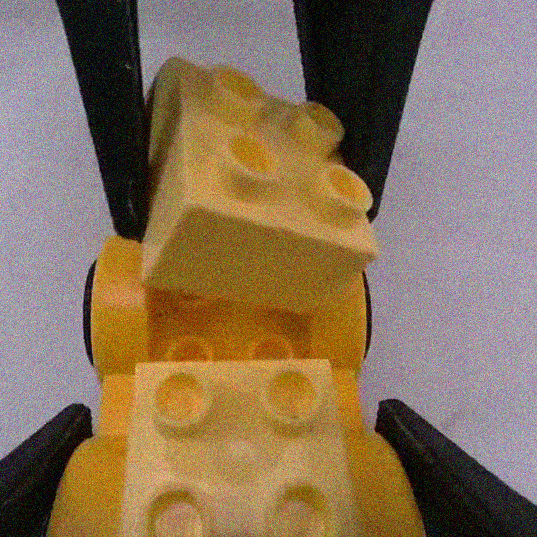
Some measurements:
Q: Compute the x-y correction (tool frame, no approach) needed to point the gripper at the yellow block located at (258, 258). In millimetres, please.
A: Translate 3 millimetres right and 42 millimetres up.
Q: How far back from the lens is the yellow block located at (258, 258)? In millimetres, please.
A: I'd say 71 millimetres.
